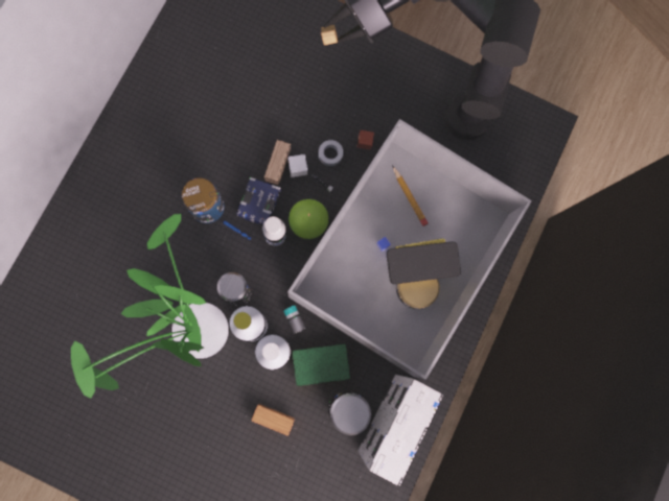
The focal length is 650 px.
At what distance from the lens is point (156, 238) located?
1.146 m

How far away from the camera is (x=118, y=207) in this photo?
1340 millimetres

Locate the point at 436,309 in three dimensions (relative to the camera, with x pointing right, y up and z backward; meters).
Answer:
(0.209, -0.121, -1.339)

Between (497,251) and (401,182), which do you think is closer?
(497,251)

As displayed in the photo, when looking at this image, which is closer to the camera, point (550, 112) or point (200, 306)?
point (200, 306)

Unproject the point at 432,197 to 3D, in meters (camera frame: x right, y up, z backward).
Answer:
(0.205, 0.111, -1.375)

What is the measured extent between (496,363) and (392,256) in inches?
32.33

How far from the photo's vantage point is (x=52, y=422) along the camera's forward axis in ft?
4.163

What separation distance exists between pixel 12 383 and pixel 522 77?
1.757 meters

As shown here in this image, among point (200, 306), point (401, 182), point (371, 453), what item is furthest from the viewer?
point (401, 182)

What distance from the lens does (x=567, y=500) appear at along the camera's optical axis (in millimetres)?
1133

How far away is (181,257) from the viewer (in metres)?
1.331

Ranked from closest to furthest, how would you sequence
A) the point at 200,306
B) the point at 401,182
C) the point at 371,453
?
the point at 371,453 < the point at 200,306 < the point at 401,182

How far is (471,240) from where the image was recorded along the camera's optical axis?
1.365 m

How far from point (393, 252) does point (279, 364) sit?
30.0cm

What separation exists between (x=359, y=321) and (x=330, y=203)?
254mm

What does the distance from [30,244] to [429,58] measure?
0.919 metres

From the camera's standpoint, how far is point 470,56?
2181 mm

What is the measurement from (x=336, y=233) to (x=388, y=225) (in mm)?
110

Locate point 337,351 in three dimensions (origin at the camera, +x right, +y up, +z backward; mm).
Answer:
(5, -198, -1285)

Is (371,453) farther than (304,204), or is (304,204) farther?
(304,204)

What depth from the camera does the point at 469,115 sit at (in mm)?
1323

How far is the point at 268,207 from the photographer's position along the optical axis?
4.354 ft
